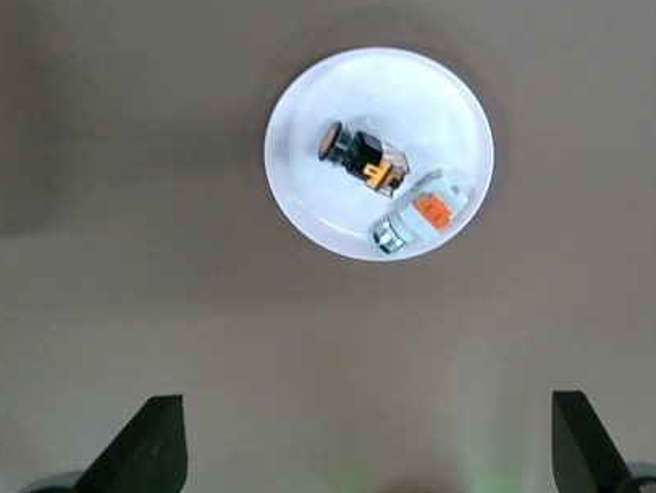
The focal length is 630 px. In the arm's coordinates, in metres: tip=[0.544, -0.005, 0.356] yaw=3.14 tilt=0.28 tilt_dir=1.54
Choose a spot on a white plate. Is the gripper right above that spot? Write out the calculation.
White plate: pixel (396, 94)
Going straight down, the gripper lands at: (393, 79)
Offset right in the image ≈ 0.002 m
Offset up in the image ≈ -0.013 m
Image right, in the arm's axes = (cos(yaw), sin(yaw)) = (cos(3.14), sin(3.14)) = (-1.000, 0.002)
Image up, in the arm's axes = (-sin(yaw), cos(yaw)) = (-0.002, -1.000)
Move = offset right · image right + offset up · image up = 0.002 · (-1.000, 0.002) + (-0.013) · (-0.002, -1.000) = (-0.002, 0.013) m
New position = tip + move = (0.544, -0.005) + (-0.002, 0.013) = (0.542, 0.008) m
Length of the move = √((-0.002)² + 0.013²) = 0.013 m
Lined up (within 0.02 m)? 0.013 < 0.02, so yes
